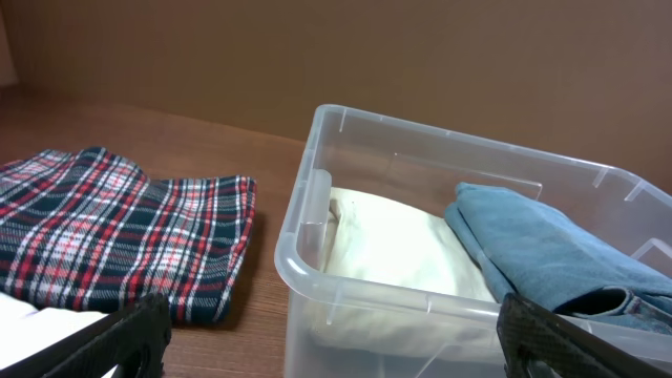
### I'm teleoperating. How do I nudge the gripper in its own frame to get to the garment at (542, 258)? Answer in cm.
17.0 cm to the right, 10.2 cm down, 15.5 cm forward

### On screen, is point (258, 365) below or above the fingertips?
below

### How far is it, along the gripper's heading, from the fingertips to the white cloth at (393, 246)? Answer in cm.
18.8 cm

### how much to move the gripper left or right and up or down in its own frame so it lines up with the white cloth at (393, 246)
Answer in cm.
5.2 cm to the right, 11.2 cm down

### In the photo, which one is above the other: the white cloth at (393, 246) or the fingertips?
the white cloth at (393, 246)

